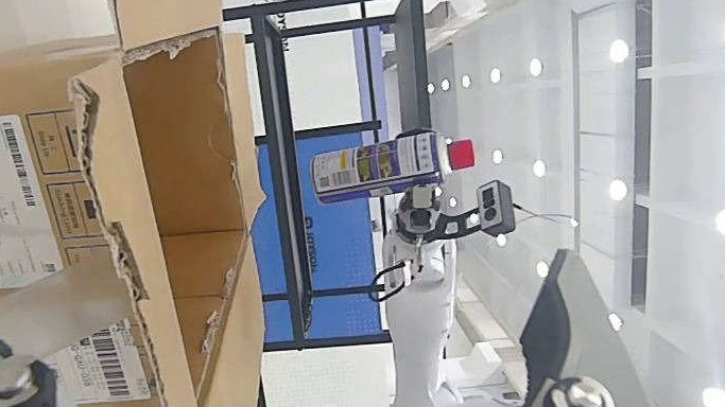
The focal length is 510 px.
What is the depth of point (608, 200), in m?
5.160
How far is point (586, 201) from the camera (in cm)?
544.5
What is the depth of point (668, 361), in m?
4.713
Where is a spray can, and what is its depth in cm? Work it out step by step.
Pixel: (406, 161)
Endpoints: (312, 181), (472, 147)
Size in pixels = sqrt((472 - 312)^2 + (181 - 147)^2) = 164 px
True size: about 19.4 cm
Distance from the camera = focal length * true size / size in pixels = 510 * 19.4 / 164 = 60.3 cm
